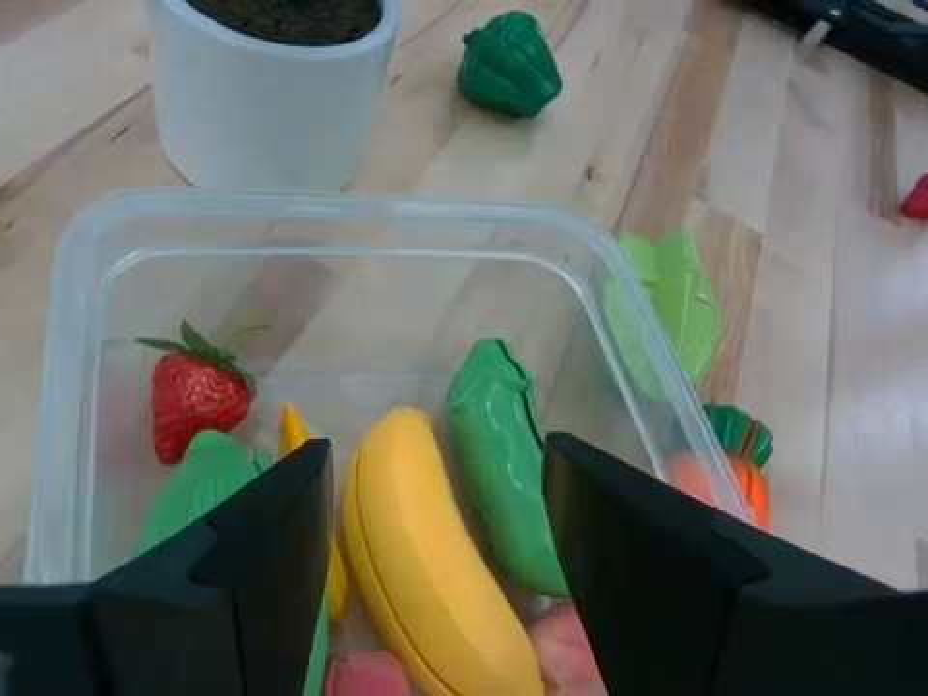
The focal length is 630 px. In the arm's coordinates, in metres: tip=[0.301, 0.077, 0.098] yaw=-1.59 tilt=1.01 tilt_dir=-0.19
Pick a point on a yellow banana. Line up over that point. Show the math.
Yellow banana: pixel (437, 606)
Going straight down, the gripper lands at: (324, 610)
Error right in the image ≈ 0.023 m
Error up in the image ≈ -0.006 m
Image right, in the arm's axes = (cos(yaw), sin(yaw)) = (cos(-1.59), sin(-1.59)) = (-0.019, -1.000)
Image up, in the arm's axes = (-sin(yaw), cos(yaw)) = (1.000, -0.019)
Move = error right * image right + error up * image up = 0.023 * (-0.019, -1.000) + (-0.006) * (1.000, -0.019) = (-0.006, -0.023) m
Target = tip + move = (0.301, 0.077) + (-0.006, -0.023) = (0.295, 0.054) m
Distance to move = sqrt((-0.006)^2 + (-0.023)^2) = 0.024 m
Already lined up (within 0.02 m)? 0.024 >= 0.02, so no
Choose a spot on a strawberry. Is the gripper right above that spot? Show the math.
Strawberry: pixel (202, 383)
Going straight down, the gripper lands at: (324, 610)
Error right in the image ≈ -0.046 m
Error up in the image ≈ 0.052 m
Image right, in the arm's axes = (cos(yaw), sin(yaw)) = (cos(-1.59), sin(-1.59)) = (-0.019, -1.000)
Image up, in the arm's axes = (-sin(yaw), cos(yaw)) = (1.000, -0.019)
Move = error right * image right + error up * image up = -0.046 * (-0.019, -1.000) + 0.052 * (1.000, -0.019) = (0.053, 0.045) m
Target = tip + move = (0.301, 0.077) + (0.053, 0.045) = (0.354, 0.122) m
Distance to move = sqrt(0.053^2 + 0.045^2) = 0.070 m
Lined up (within 0.02 m)? 0.070 >= 0.02, so no
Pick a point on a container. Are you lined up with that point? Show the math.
Container: pixel (265, 105)
Going straight down, the gripper lands at: (324, 610)
Error right in the image ≈ -0.042 m
Error up in the image ≈ 0.156 m
Image right, in the arm's axes = (cos(yaw), sin(yaw)) = (cos(-1.59), sin(-1.59)) = (-0.019, -1.000)
Image up, in the arm's axes = (-sin(yaw), cos(yaw)) = (1.000, -0.019)
Move = error right * image right + error up * image up = -0.042 * (-0.019, -1.000) + 0.156 * (1.000, -0.019) = (0.157, 0.039) m
Target = tip + move = (0.301, 0.077) + (0.157, 0.039) = (0.458, 0.116) m
Distance to move = sqrt(0.157^2 + 0.039^2) = 0.162 m
Lined up (within 0.02 m)? 0.162 >= 0.02, so no
